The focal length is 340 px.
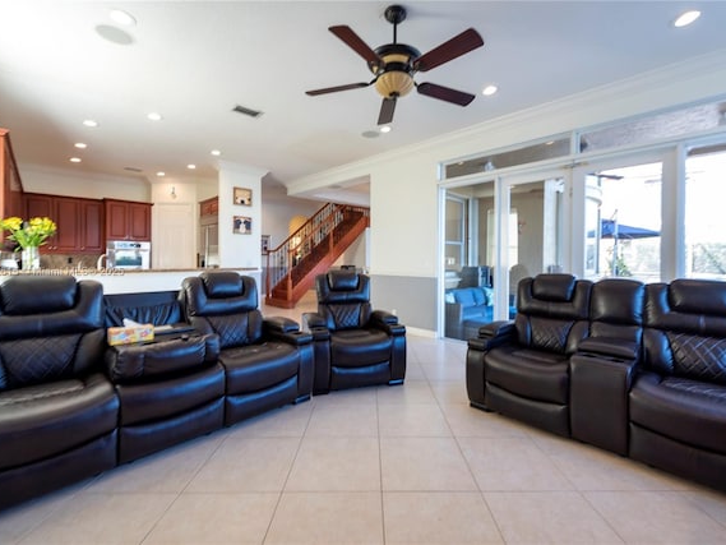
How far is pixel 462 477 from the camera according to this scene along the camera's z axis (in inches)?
77.6

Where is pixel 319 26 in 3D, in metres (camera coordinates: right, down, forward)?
(-0.33, -1.91, 2.66)

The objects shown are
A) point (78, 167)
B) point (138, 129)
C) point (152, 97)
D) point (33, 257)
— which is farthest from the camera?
point (78, 167)

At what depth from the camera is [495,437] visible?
2451mm

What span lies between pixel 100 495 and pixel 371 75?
12.5 ft

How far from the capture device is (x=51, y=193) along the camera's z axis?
7.05 meters

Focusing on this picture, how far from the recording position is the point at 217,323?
3085 mm

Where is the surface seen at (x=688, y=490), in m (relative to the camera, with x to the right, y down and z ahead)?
(1.80, 1.20, 1.85)

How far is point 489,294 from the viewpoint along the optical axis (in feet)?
16.5

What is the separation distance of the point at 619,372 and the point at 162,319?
354cm

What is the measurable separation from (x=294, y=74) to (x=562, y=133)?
122 inches

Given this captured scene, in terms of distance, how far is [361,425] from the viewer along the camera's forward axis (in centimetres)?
263

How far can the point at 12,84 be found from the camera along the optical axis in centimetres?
366

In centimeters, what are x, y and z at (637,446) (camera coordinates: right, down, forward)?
(168, 106, 205)

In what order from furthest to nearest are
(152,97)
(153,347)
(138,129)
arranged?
(138,129) > (152,97) > (153,347)

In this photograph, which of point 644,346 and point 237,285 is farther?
point 237,285

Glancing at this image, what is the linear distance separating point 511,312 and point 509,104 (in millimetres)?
2629

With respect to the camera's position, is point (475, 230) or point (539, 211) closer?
point (539, 211)

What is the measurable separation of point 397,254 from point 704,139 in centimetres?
391

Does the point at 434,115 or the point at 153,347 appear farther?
the point at 434,115

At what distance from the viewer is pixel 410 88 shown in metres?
2.62

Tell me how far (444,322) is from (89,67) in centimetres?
519

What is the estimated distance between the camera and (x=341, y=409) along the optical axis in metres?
2.95
